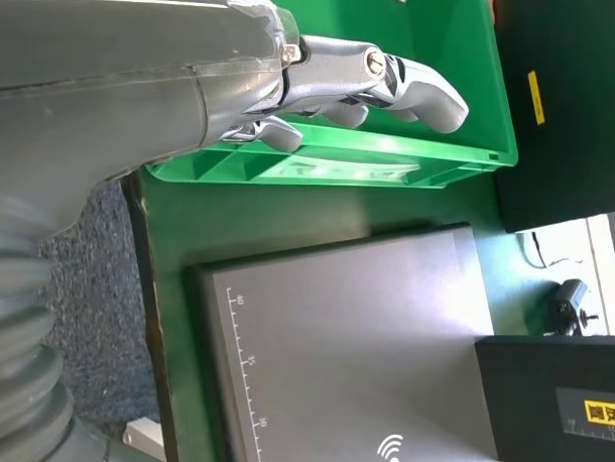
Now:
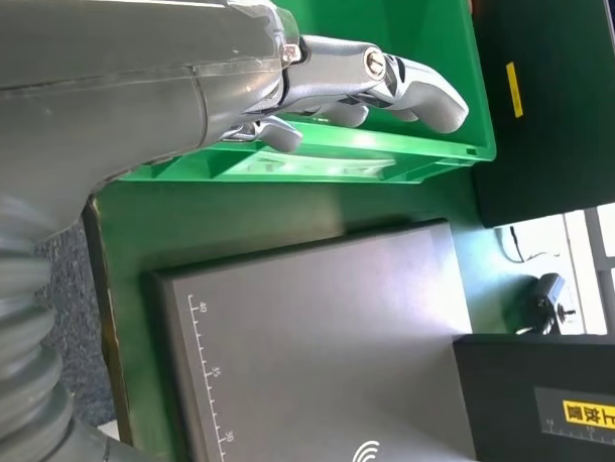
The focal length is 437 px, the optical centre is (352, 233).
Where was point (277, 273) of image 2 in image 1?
[308, 271]
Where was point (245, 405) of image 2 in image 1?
[278, 393]
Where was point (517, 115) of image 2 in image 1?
[539, 122]
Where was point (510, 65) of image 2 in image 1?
[532, 73]
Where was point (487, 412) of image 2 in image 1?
[509, 412]
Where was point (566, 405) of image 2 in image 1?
[587, 404]
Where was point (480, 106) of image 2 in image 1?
[502, 113]
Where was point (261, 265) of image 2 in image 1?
[293, 263]
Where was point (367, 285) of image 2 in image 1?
[392, 285]
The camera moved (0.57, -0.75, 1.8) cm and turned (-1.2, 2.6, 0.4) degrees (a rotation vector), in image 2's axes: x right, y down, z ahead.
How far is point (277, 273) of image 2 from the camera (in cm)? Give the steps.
Same point in image 1: (308, 271)
Lens distortion: small
Without the rotation = (308, 271) rotated by (1.2, -2.6, -0.4) degrees = (288, 262)
Parallax in x = 288 − 277 = 11 px
Pixels from centre = 288 − 352 = -64 px
Depth = (focal length × move right − pixels from centre × move ahead) ÷ parallax = (437 × 0.57 − (-64) × 1.8) ÷ 11 = (249.09 − (-115.2)) ÷ 11 = 364.29 ÷ 11 = 33.1 cm
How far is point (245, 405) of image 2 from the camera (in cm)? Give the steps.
Same point in image 1: (278, 393)
Lens distortion: small
Without the rotation = (278, 393) rotated by (1.2, -2.6, -0.4) degrees = (259, 385)
Parallax in y = 385 − 405 = -20 px
Pixels from centre = 385 − 233 = 152 px
Depth = (focal length × move down − pixels from centre × move ahead) ÷ parallax = (437 × (-0.75) − 152 × 1.8) ÷ (-20) = (-327.75 − 273.6) ÷ (-20) = -601.35 ÷ (-20) = 30.1 cm
